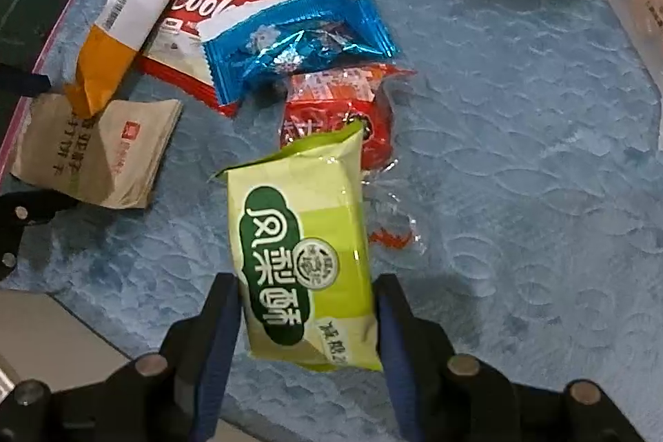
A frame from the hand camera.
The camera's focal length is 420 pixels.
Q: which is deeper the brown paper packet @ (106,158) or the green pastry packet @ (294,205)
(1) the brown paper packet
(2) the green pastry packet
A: (1) the brown paper packet
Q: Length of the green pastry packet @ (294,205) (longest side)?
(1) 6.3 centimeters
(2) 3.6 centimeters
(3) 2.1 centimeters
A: (1) 6.3 centimeters
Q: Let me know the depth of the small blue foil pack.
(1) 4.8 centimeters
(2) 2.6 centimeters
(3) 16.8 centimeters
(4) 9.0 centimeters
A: (3) 16.8 centimeters
